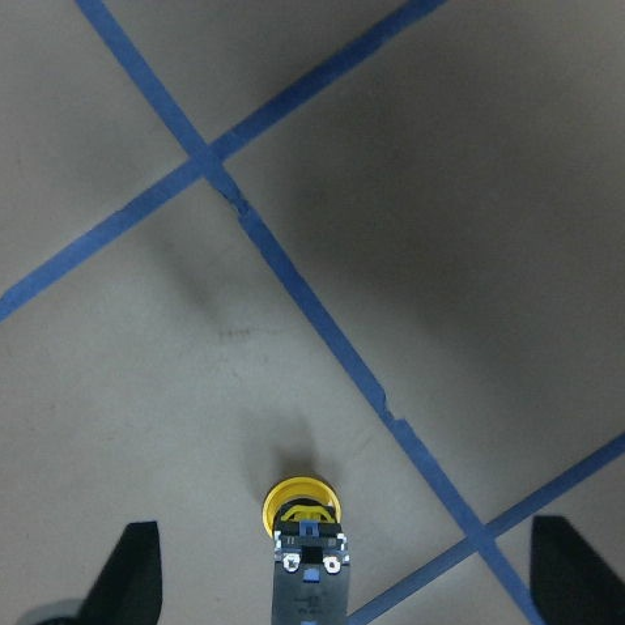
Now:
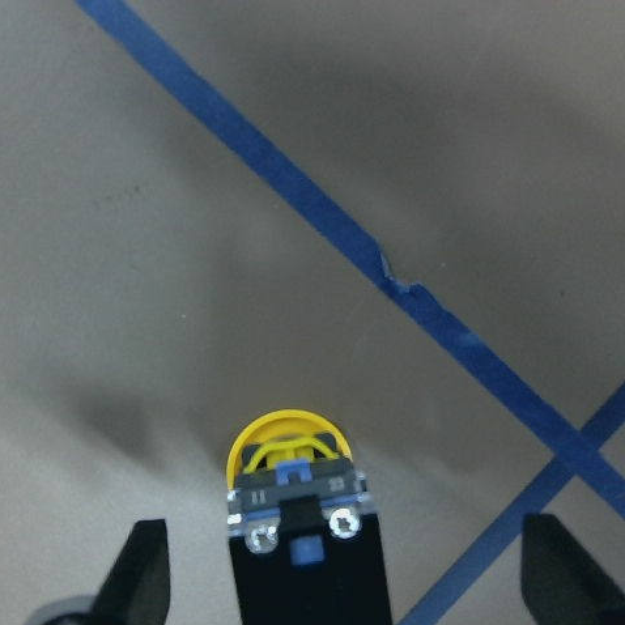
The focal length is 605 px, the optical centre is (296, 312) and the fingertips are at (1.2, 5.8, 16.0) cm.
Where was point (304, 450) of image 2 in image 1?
[316, 514]
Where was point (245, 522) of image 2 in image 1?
[282, 552]
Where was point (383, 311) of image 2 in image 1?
[379, 431]
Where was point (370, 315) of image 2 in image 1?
[370, 433]
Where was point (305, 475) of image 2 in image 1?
[315, 531]
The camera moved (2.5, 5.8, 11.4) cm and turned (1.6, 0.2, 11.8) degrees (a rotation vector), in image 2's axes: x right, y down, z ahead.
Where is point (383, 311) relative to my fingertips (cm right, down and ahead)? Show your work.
Same point in image 1: (379, 431)
Lens distortion: small
Corrected for the turn = (379, 431) rotated by (-1.6, -0.2, -11.8) degrees = (402, 429)
Parallax in y = 429 - 311 = 118 px
Pixels from centre = 429 - 312 = 117 px
Depth = (focal length · move down - pixels from centre · move ahead) / parallax = (605 · 5.8 - 117 · 11.4) / 118 = (3509 - 1333.8) / 118 = 2175.2 / 118 = 18.4 cm
Right of the camera = (x - centre x) · depth / focal length = (383 - 296) · 18.4 / 605 = 2.6 cm
Down from the camera = (y - centre y) · depth / focal length = (311 - 312) · 18.4 / 605 = 0.0 cm
Offset = (right, down, depth) - fingertips = (2.6, 0.0, 18.4) - (1.2, 5.8, 16.0) = (1.4, -5.8, 2.4) cm
Between the fingers? no
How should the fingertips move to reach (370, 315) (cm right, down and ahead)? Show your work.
Same point in image 1: (370, 433)
Lens distortion: small
Corrected for the turn = (370, 433) rotated by (-1.6, -0.2, -11.8) degrees = (393, 433)
Parallax in y = 433 - 315 = 118 px
Pixels from centre = 433 - 312 = 121 px
Depth = (focal length · move down - pixels from centre · move ahead) / parallax = (605 · 5.8 - 121 · 11.4) / 118 = (3509 - 1379.4) / 118 = 2129.6 / 118 = 18.0 cm
Right of the camera = (x - centre x) · depth / focal length = (370 - 296) · 18.0 / 605 = 2.2 cm
Down from the camera = (y - centre y) · depth / focal length = (315 - 312) · 18.0 / 605 = 0.1 cm
Offset = (right, down, depth) - fingertips = (2.2, 0.1, 18.0) - (1.2, 5.8, 16.0) = (1.0, -5.7, 2.0) cm
Between the fingers? no
